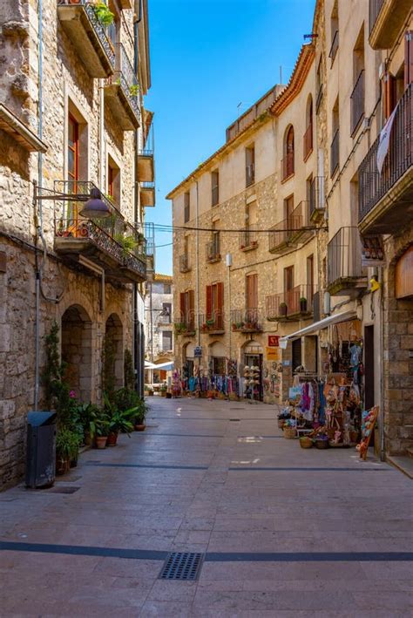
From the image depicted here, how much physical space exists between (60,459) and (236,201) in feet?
71.3

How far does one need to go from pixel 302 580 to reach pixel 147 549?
1557 mm

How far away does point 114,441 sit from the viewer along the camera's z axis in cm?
1201

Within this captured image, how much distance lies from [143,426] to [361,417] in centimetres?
528

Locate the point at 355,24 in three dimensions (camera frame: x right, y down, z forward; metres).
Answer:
(3.08, -5.85, 12.56)

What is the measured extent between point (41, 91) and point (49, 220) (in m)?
1.99

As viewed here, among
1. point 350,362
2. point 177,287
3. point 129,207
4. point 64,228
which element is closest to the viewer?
point 64,228

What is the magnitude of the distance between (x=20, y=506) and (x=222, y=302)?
23.1 metres

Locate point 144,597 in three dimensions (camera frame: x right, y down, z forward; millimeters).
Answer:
(-469, 2170, 4586)

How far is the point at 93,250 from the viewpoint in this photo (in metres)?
10.5

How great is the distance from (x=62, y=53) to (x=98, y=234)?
319 cm

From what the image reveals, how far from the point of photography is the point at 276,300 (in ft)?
80.7

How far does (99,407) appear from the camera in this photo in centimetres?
1303

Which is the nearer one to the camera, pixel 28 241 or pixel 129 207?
pixel 28 241

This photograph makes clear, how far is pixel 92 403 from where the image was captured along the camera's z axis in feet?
40.9

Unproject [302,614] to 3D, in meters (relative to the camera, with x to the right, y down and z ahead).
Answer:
(0.67, 2.13, 4.25)

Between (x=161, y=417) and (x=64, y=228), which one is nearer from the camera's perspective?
(x=64, y=228)

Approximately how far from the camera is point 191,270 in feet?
111

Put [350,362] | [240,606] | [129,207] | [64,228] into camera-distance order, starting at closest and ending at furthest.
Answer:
1. [240,606]
2. [64,228]
3. [350,362]
4. [129,207]

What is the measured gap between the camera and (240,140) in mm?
28578

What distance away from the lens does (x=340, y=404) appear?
39.4ft

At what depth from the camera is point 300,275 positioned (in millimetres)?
22516

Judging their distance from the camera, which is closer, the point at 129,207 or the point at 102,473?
the point at 102,473
